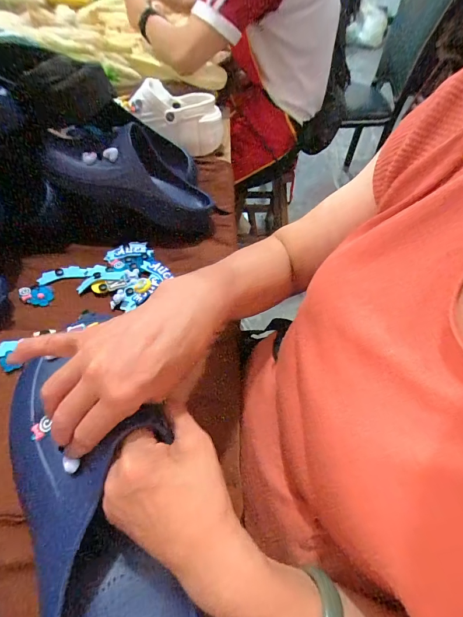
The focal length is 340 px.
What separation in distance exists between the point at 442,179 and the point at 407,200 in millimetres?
25

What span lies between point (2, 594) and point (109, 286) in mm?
308

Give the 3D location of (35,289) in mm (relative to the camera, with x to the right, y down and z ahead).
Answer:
(-255, -25, 437)

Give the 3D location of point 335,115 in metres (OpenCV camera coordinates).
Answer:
(0.308, -0.571, 0.994)

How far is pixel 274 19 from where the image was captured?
2.443 ft

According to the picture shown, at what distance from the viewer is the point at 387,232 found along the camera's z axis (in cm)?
24.5

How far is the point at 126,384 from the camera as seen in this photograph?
20.4 centimetres

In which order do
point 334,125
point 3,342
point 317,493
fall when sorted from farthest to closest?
point 334,125 > point 3,342 > point 317,493

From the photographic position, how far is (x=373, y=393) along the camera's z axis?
0.213m

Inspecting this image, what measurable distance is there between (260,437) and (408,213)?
0.235 meters

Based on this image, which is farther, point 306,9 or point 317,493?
point 306,9

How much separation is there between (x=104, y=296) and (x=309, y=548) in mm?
358

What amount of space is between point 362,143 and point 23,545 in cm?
235.0

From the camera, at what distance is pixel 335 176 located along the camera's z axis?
1.964m

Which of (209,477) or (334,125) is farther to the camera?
(334,125)

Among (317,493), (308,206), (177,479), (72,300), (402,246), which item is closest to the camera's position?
(177,479)

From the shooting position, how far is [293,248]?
361mm

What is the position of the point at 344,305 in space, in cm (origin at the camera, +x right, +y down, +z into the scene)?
(8.7, -0.2, 26.0)

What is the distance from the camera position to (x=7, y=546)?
0.891 feet

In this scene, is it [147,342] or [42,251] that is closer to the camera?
[147,342]

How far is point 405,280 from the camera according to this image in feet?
0.755

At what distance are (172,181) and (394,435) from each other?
0.452 m

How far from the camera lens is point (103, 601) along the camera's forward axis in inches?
9.27
